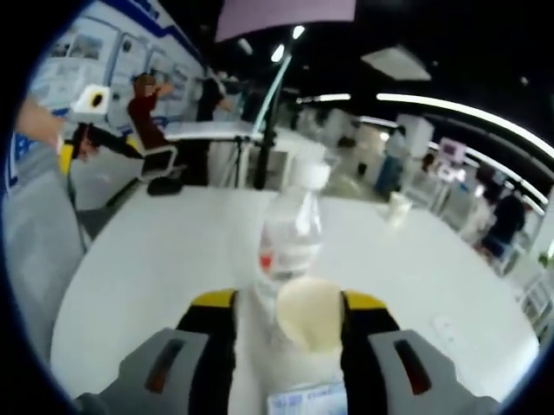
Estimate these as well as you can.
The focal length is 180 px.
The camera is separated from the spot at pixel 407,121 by 331 centimeters.
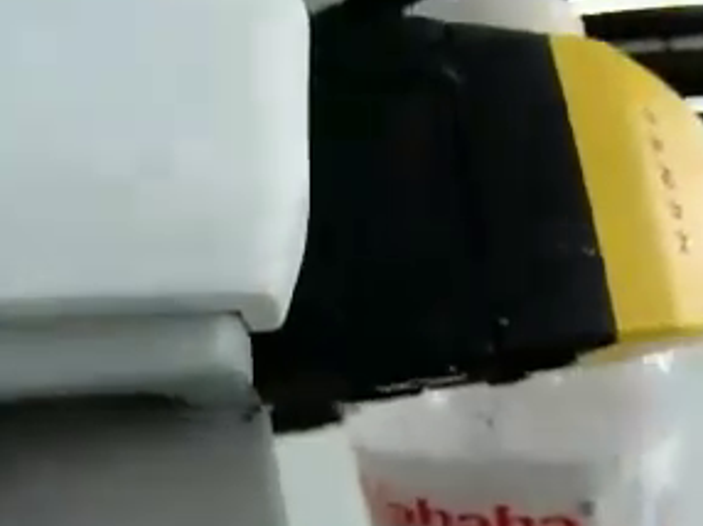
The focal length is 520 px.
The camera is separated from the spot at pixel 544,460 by 6 centimeters.
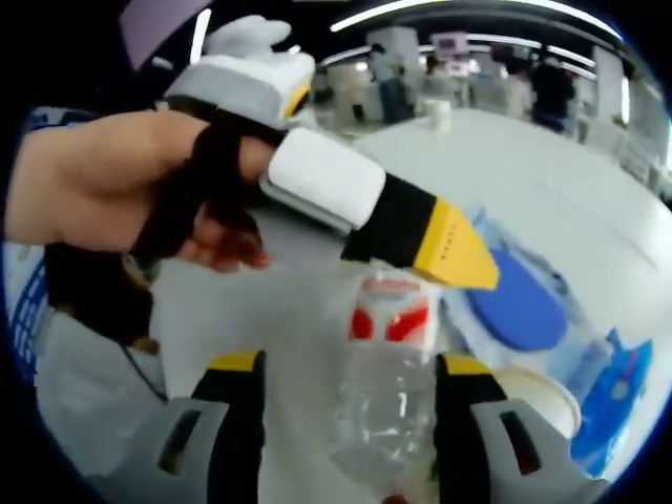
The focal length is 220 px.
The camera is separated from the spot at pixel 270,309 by 20 centimeters.
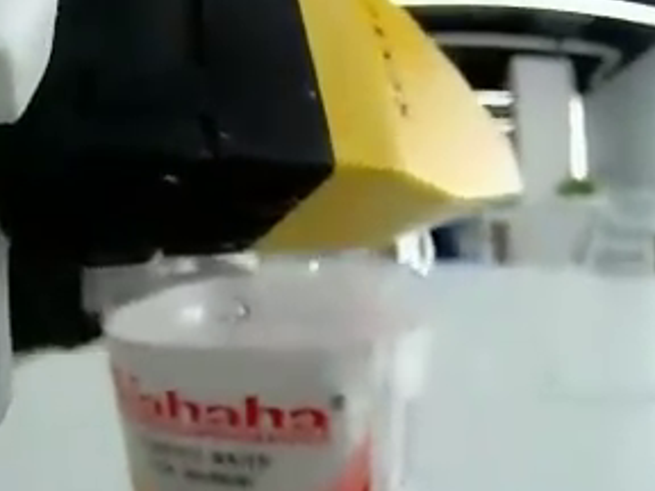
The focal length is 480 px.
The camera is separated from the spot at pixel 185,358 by 6 centimeters.
